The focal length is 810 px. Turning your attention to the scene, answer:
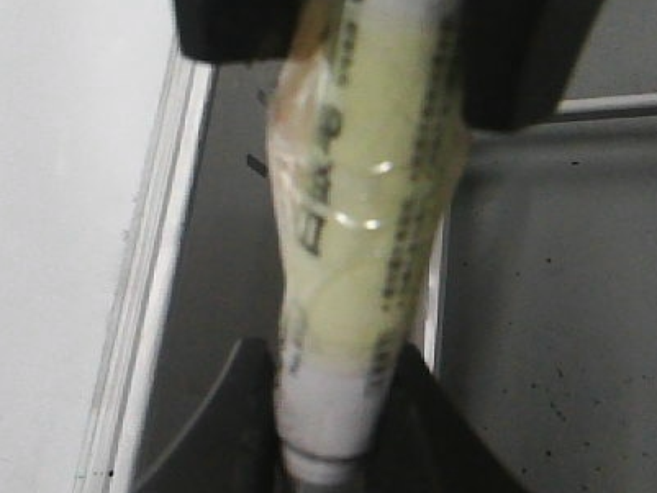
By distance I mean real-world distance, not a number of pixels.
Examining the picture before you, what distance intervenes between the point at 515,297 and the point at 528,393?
13.1cm

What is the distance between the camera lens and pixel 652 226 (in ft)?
3.58

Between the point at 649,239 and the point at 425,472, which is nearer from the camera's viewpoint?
the point at 425,472

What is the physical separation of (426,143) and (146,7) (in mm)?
260

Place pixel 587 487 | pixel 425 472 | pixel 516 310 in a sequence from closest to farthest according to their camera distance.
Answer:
pixel 425 472 < pixel 587 487 < pixel 516 310

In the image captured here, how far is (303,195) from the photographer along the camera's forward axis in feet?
0.29

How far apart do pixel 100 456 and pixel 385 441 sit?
0.670 ft

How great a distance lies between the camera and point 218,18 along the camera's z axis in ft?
0.27

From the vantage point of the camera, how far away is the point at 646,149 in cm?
112.6

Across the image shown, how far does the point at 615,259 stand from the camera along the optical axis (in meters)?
1.10

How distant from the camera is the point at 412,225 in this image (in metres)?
0.09

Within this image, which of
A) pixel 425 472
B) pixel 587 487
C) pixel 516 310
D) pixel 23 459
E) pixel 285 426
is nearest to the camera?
pixel 425 472

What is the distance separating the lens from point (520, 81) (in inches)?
2.89

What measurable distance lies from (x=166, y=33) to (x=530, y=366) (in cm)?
89.3

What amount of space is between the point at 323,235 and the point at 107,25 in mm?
250

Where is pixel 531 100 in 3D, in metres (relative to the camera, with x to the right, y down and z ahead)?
(0.019, -0.014, 0.075)

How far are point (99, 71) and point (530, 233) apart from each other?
36.84 inches

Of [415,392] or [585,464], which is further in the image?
[585,464]

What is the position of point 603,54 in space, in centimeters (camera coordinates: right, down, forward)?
(41.9, -29.2, 121.4)

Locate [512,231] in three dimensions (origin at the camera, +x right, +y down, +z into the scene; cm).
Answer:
(26.5, -2.2, 117.1)

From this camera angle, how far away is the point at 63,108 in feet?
0.97

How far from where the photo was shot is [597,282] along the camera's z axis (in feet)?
3.61

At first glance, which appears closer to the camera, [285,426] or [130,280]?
[285,426]
